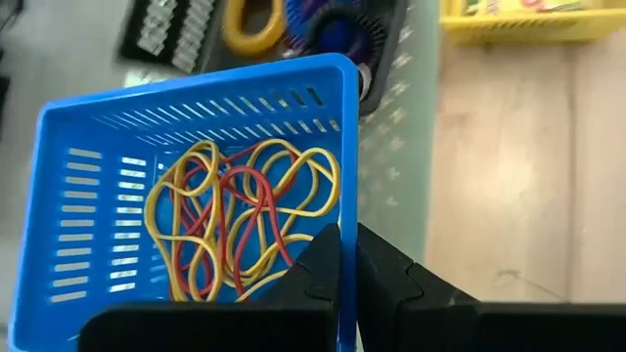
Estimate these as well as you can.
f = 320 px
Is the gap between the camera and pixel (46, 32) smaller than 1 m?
Yes
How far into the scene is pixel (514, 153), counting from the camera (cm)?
Around 28.7 cm
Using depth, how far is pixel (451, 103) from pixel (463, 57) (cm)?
Around 4.9 cm
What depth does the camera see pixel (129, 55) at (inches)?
Around 7.1 in
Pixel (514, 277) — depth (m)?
Around 0.275 m
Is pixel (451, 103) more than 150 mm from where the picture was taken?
Yes
